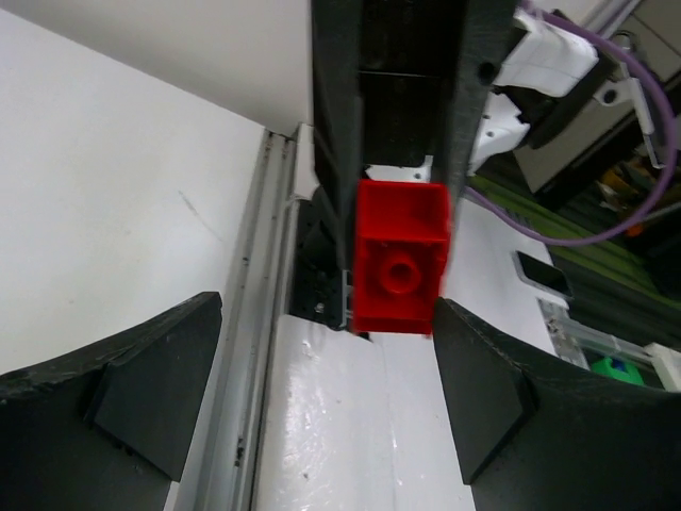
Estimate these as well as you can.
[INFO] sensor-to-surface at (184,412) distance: 118 millimeters.
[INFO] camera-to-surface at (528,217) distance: 3305 millimeters.
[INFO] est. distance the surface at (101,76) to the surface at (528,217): 3282 millimeters.
